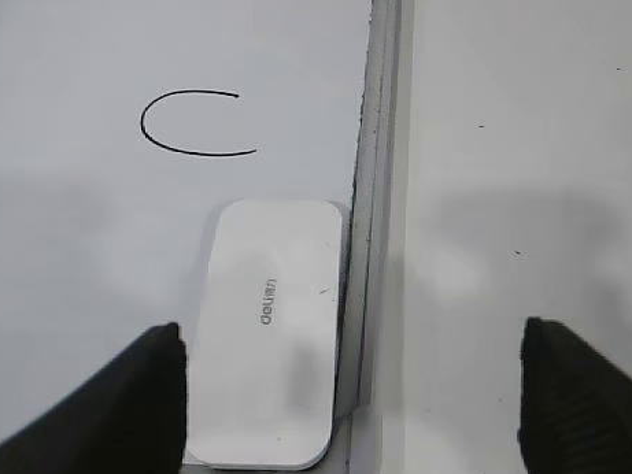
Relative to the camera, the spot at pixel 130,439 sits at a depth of 9.5 centimetres.
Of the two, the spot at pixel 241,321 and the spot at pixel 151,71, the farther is the spot at pixel 151,71.
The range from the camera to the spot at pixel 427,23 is 46.2 centimetres.
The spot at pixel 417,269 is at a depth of 35.1 centimetres.
